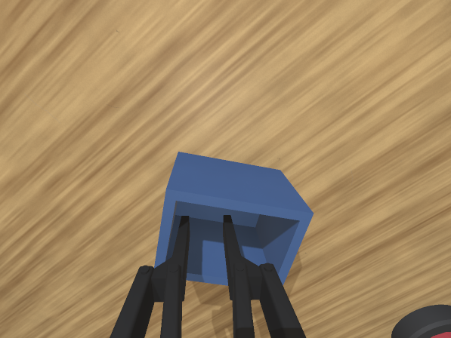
tool tip to pixel 359,321, distance please 267 millimetres in a straight line.
What side-to-side motion aligns the claw with the bin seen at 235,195? Roughly 19 millimetres to the right for the bin.
In the approach direction, what's the distance between the fingertips and pixel 221,9? 52 millimetres along the approach axis.
Along the approach direction, how far is pixel 344,0 past the fingertips? Still 52 millimetres.
